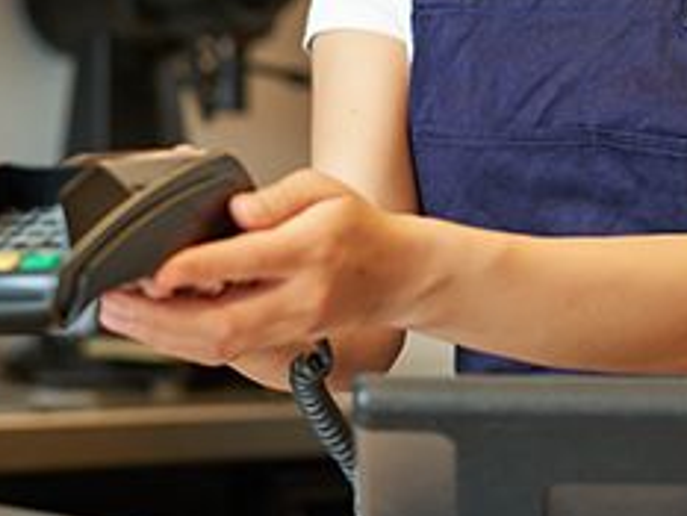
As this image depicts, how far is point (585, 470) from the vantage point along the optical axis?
0.92 metres

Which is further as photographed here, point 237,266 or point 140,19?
point 140,19

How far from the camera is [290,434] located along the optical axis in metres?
3.35

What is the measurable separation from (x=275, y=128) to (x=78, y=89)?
1.41 feet

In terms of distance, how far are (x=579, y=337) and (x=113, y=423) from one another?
1950mm

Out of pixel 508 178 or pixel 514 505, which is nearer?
pixel 514 505

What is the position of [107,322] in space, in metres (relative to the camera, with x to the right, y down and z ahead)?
(-0.09, 0.03, 1.07)

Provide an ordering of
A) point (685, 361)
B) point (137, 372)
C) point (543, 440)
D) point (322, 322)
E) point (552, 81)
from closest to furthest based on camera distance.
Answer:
point (543, 440), point (322, 322), point (685, 361), point (552, 81), point (137, 372)

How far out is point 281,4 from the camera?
372 centimetres

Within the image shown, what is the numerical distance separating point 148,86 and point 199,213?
2.79m

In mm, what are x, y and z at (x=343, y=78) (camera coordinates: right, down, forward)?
(0, -110, 1697)

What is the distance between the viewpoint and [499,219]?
1701 mm

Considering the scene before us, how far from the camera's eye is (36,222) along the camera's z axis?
99cm

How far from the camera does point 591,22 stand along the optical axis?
168 centimetres

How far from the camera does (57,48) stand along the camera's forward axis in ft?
12.7

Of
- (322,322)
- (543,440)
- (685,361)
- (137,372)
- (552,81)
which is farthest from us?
(137,372)

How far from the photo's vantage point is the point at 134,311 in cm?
105

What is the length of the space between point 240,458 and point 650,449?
2.41 meters

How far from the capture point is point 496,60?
1.71 meters

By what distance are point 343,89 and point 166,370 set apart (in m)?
1.94

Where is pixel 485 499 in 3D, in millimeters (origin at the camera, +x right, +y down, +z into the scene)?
(47, 80, 922)

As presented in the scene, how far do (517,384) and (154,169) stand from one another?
171 mm

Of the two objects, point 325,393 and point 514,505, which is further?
point 325,393
